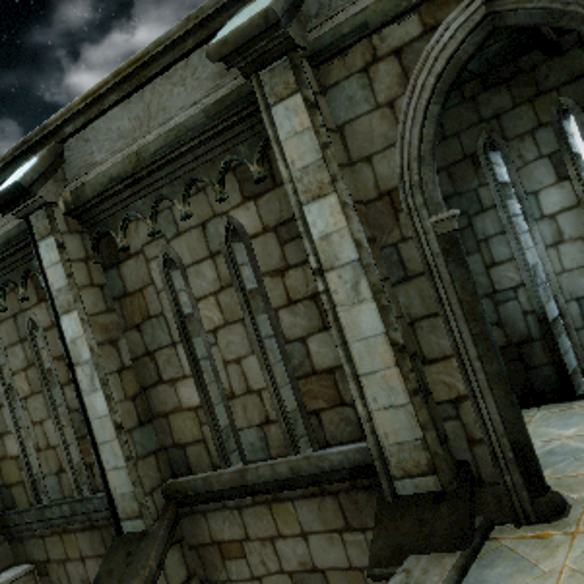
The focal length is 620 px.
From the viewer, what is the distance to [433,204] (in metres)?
4.99

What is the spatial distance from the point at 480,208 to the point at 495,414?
3.81 metres

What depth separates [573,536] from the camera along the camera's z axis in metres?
4.44

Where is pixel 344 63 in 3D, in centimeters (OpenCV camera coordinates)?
(46, -196, 517)

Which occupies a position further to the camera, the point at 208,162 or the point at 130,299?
the point at 130,299

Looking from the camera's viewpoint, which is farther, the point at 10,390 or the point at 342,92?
the point at 10,390

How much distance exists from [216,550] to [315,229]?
4.00 meters

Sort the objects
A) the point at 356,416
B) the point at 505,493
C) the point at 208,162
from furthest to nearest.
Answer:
the point at 208,162, the point at 356,416, the point at 505,493

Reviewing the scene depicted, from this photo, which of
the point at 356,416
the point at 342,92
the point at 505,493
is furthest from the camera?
the point at 356,416

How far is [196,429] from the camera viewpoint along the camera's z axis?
7159 mm

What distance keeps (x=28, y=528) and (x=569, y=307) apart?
7.92 meters

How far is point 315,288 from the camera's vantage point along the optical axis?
596 centimetres

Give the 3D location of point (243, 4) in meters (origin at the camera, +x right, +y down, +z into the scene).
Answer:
(-0.44, -2.70, 5.72)

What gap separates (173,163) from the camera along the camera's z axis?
21.5ft

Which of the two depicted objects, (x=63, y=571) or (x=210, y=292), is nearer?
(x=210, y=292)

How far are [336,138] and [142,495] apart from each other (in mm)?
4544

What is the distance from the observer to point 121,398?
289 inches

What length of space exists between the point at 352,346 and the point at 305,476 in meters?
1.63

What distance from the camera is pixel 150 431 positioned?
751 cm

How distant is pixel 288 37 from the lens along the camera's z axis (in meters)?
5.10

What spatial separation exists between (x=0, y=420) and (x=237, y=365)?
4606 millimetres

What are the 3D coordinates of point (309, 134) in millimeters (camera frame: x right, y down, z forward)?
(161, -1359, 5262)

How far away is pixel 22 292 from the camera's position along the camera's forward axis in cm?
852
